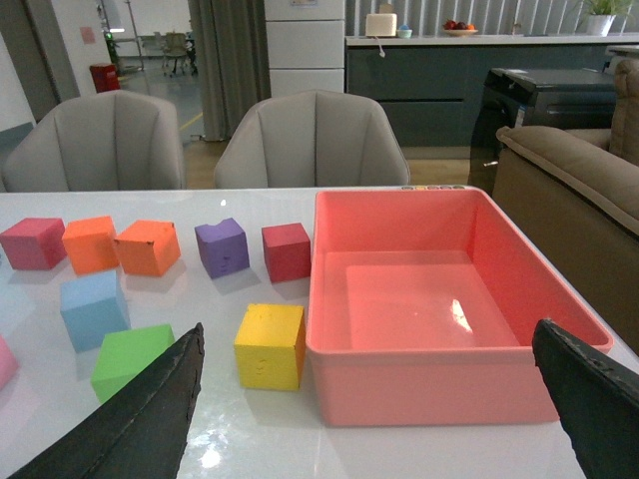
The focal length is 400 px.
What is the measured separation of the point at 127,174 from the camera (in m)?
1.087

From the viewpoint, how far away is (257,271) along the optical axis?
59.5cm

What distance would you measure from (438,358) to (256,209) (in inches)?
21.81

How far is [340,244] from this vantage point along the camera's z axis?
0.627 meters

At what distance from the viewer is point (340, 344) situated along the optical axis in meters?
0.458

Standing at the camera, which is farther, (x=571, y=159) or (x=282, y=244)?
(x=571, y=159)

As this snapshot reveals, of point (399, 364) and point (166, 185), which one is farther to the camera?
point (166, 185)

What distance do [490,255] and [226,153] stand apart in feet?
2.254

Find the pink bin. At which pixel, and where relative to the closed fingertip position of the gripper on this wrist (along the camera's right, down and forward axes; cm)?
(449,384), offset (9.9, 9.4, 22.6)

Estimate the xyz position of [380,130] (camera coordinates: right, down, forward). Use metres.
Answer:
(0.153, -0.286, 0.996)

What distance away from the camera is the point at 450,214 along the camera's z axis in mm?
598

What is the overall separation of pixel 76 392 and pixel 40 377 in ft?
0.175

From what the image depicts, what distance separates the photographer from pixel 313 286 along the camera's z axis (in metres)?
0.373

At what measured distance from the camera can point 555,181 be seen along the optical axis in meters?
1.328

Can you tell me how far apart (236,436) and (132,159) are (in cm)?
92.0

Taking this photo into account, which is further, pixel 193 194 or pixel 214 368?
pixel 193 194

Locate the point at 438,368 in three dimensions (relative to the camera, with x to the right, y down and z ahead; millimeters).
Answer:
(94, 99, 315)

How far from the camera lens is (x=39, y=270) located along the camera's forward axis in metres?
0.607
